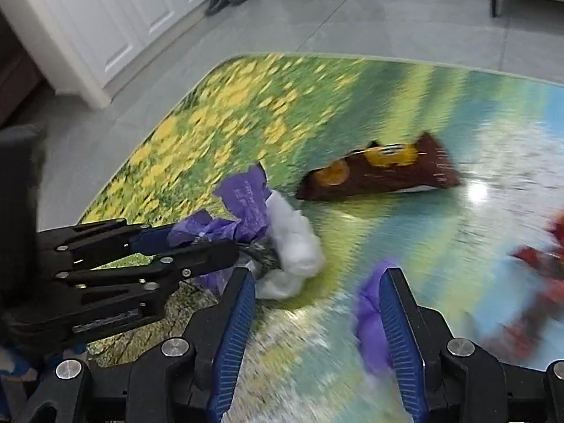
Query: Can you estimate how wide the brown wrapper at (420, 165) actually is? In mm, please. Roughly is fine.
Result: 34 millimeters wide.
Query: Let me know the depth of the small purple wrapper at (368, 325). In mm, please. Roughly is fine.
Result: I'd say 169 millimeters.
Query: Distance from the small purple wrapper at (368, 325) to the brown wrapper at (420, 165)? In mm, please. Roughly is fine.
Result: Best guess: 107 millimeters.
Query: I'm curious how long the brown wrapper at (420, 165) is. In mm, please. Roughly is fine.
Result: I make the brown wrapper at (420, 165) about 98 millimeters.
